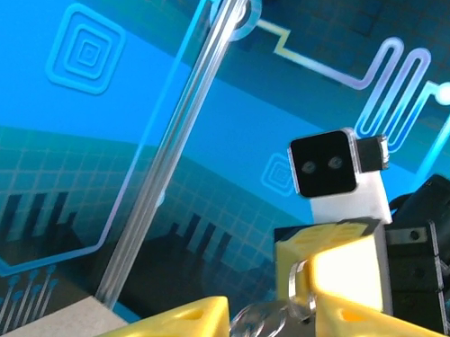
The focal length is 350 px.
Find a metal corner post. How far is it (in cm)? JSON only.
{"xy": [210, 57], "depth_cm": 74.7}
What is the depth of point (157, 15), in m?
0.597
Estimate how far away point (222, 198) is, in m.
0.782
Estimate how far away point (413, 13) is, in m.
0.643
